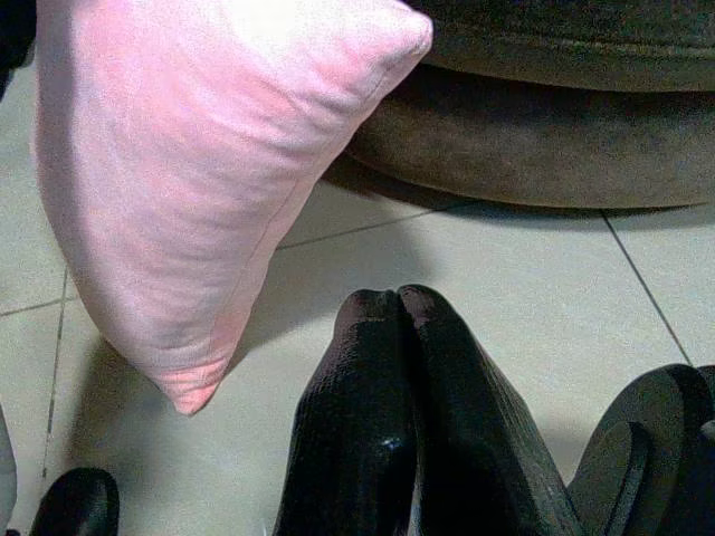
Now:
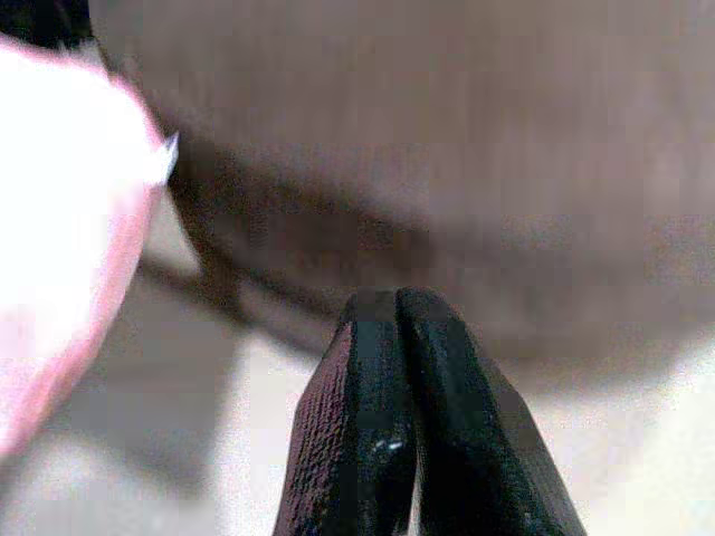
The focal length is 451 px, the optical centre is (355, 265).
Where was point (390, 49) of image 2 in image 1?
out of view
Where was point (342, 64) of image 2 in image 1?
out of view
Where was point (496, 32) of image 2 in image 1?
out of view
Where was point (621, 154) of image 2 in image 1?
out of view
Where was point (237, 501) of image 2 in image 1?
hidden
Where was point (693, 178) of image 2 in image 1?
out of view
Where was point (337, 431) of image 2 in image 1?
on the gripper
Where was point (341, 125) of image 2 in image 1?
out of view
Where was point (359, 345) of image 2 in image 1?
on the gripper
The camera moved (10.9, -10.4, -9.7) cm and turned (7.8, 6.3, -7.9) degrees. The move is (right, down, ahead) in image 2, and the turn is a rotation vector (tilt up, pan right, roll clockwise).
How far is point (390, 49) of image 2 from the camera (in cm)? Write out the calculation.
Same point in image 1: out of view, so can't triangulate
Depth by eye: about 26.1 cm
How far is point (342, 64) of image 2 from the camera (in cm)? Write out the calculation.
Same point in image 1: out of view, so can't triangulate
Depth by eye: about 26.0 cm
